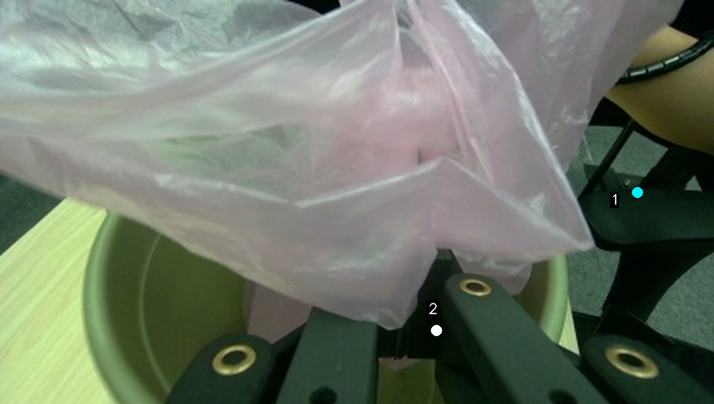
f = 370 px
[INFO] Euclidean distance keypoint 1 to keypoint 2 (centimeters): 53.1
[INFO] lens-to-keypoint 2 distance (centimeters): 8.0
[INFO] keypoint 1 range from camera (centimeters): 47.6
